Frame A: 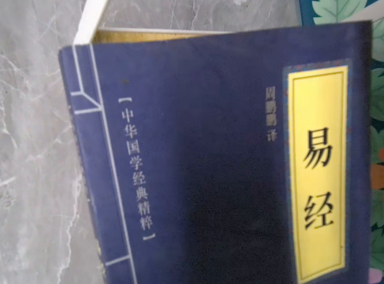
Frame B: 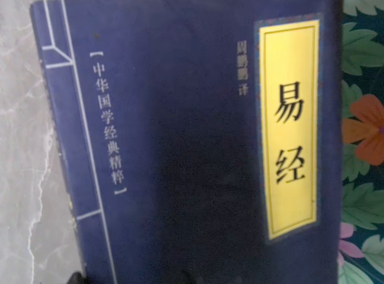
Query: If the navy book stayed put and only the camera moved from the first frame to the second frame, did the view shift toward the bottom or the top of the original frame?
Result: The bottom
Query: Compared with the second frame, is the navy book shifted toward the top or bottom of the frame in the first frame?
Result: Bottom
